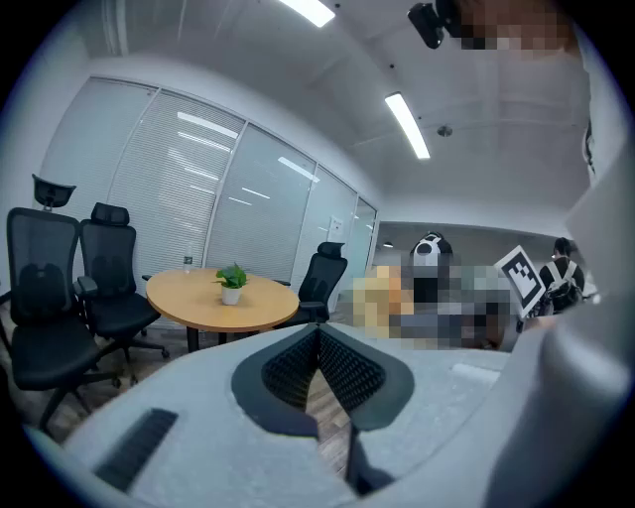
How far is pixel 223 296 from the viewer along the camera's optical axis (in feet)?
2.215

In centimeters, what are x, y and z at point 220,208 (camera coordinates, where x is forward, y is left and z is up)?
(133.9, 98.9, 43.3)

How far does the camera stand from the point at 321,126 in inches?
79.81

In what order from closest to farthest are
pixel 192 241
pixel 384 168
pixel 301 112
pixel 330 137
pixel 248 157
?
pixel 192 241 → pixel 248 157 → pixel 301 112 → pixel 330 137 → pixel 384 168

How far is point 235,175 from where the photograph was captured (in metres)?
1.374

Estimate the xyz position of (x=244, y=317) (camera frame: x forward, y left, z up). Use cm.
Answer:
(60.8, 33.3, -30.4)

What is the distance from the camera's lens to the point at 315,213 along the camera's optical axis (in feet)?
7.107

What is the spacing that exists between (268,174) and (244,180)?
0.303 metres

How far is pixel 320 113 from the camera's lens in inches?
77.14

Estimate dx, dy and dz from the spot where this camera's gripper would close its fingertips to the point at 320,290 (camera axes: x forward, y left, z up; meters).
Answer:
(1.276, -0.020, -0.315)

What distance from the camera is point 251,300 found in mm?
819

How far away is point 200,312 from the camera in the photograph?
539 mm

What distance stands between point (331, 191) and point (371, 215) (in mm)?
1436

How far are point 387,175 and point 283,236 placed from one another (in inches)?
131.85

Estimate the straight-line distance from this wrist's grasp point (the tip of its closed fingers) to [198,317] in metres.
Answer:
0.668

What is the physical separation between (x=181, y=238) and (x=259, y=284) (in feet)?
2.945

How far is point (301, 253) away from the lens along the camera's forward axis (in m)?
2.084

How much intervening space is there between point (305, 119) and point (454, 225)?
337.2cm

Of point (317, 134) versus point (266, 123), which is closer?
point (266, 123)

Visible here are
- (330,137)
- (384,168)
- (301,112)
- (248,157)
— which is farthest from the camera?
(384,168)

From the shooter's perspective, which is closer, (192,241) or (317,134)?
(192,241)

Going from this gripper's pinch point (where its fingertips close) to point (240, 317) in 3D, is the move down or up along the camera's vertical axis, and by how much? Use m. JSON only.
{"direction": "down", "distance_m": 0.246}

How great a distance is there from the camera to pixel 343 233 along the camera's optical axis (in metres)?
2.672

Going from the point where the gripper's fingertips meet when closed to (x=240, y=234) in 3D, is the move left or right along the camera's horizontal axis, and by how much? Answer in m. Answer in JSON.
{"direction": "left", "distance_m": 0.848}

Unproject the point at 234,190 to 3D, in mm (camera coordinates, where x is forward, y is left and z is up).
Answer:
(1400, 880, 649)

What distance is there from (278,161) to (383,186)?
9.602 feet

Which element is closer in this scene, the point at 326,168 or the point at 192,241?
the point at 192,241
